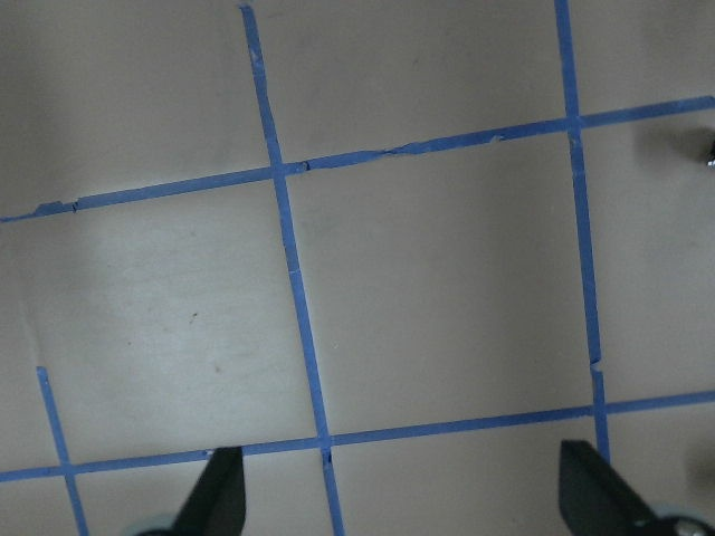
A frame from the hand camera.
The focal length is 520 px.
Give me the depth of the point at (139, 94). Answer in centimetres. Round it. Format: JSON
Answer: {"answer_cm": 43}
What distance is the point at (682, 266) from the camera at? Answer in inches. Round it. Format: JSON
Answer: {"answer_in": 16}
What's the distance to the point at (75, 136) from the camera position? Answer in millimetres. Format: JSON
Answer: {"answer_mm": 435}
